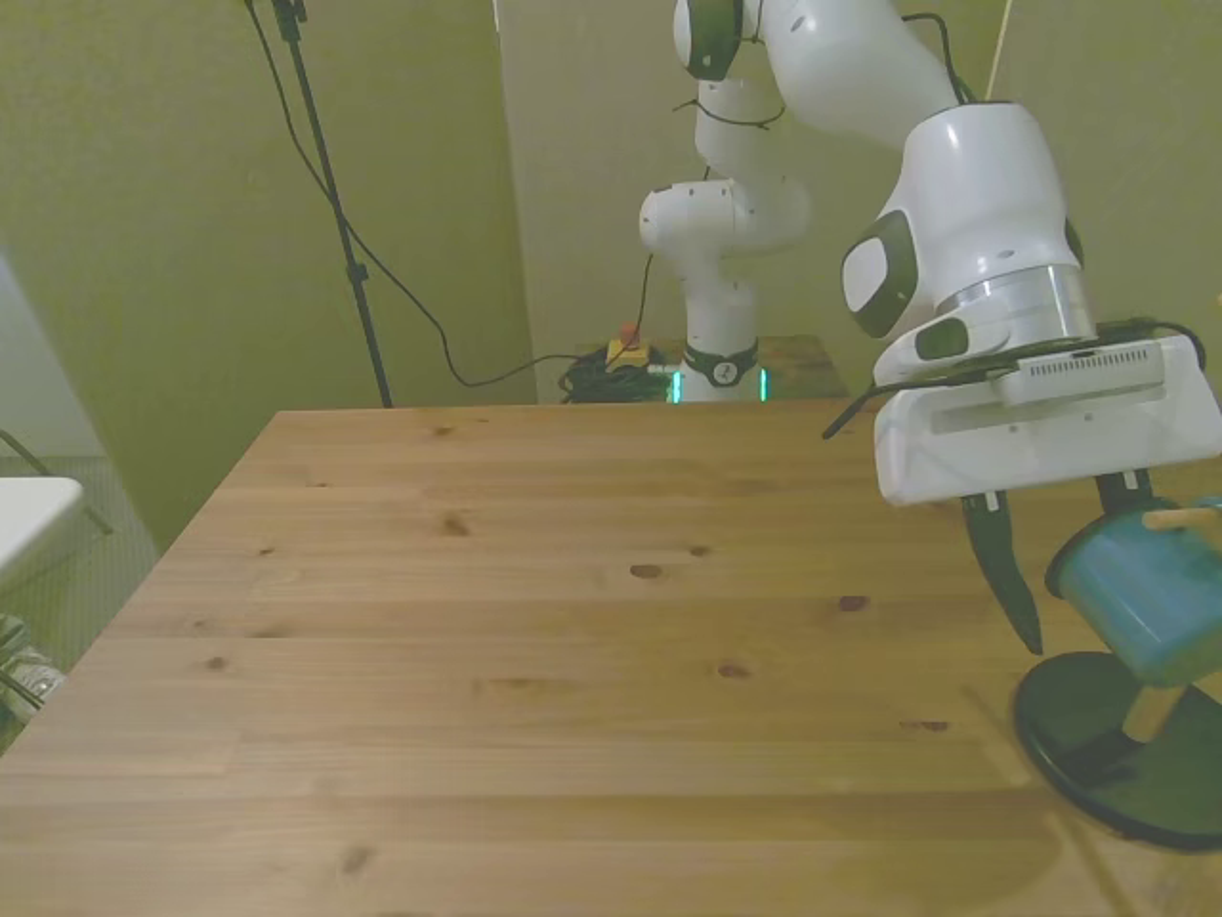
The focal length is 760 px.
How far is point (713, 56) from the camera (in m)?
0.770
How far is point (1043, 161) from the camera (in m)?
0.467
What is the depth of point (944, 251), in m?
0.487
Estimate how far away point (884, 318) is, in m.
0.556
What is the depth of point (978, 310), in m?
0.457
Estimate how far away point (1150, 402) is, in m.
0.457
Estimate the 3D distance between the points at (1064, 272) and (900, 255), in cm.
10.4
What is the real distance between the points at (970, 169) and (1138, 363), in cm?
15.6
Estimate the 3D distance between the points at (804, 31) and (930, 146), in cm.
21.2
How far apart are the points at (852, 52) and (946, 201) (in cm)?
21.4
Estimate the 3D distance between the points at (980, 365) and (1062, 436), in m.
0.065
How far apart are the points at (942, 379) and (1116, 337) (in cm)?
12.2
